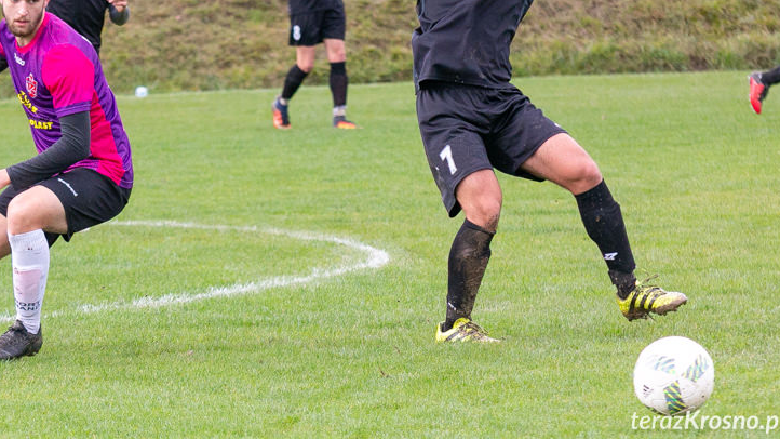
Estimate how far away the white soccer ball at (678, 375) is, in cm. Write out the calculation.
Opposite edges: (633, 375), (715, 375)
Real span ≈ 24.3 cm
Span in pixels = 715 - 633 = 82 px
Focal length ≈ 2520 px
Distance = focal length * real span / span in pixels = 2520 * 24.3 / 82 = 746.8 cm
